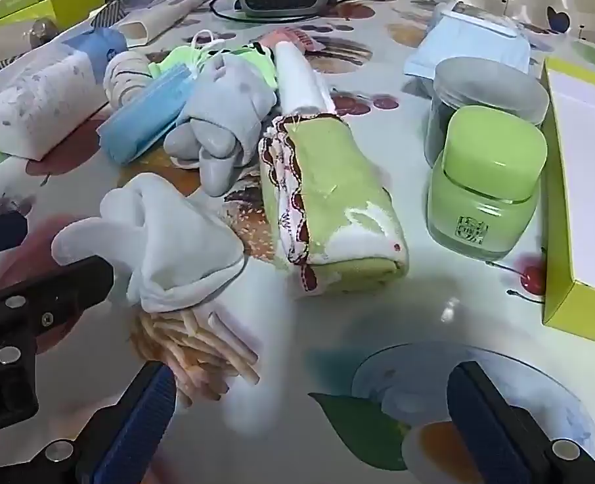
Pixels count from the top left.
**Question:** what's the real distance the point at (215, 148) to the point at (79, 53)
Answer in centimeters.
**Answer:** 20.3 cm.

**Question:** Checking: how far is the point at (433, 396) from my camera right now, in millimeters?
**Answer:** 146 mm.

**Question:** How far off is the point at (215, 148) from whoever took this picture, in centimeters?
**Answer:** 22.2 cm.

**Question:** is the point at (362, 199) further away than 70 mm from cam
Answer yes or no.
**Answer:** Yes.

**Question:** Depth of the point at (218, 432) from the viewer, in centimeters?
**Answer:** 14.2 cm.

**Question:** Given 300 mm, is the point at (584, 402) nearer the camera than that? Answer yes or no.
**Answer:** Yes.

